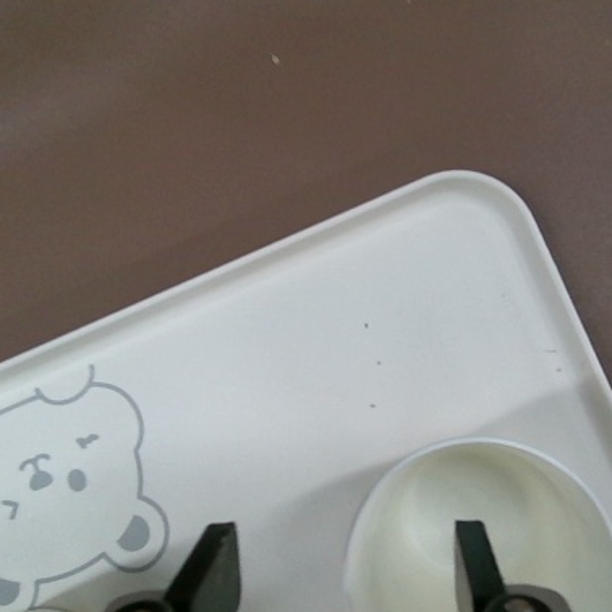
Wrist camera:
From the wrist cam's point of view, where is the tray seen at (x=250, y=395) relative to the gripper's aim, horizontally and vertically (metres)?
left 0.046, up 0.016
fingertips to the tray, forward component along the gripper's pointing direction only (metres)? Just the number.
0.107
